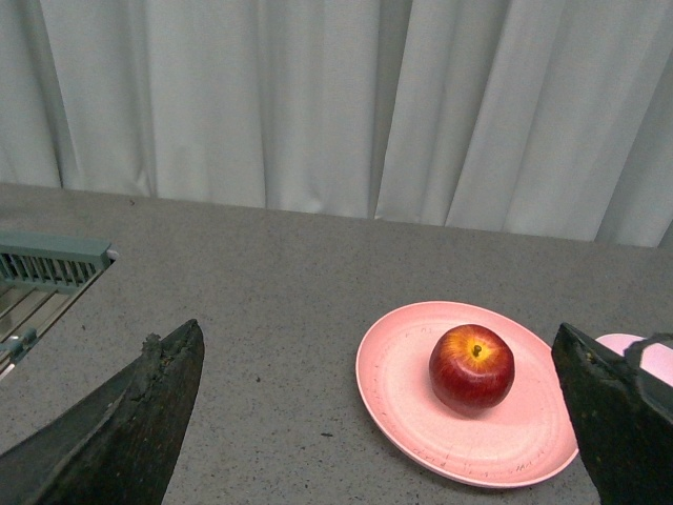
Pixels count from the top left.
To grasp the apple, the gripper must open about 77 mm.
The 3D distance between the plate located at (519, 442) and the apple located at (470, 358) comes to 96 mm.
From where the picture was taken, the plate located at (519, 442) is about 392 mm away.
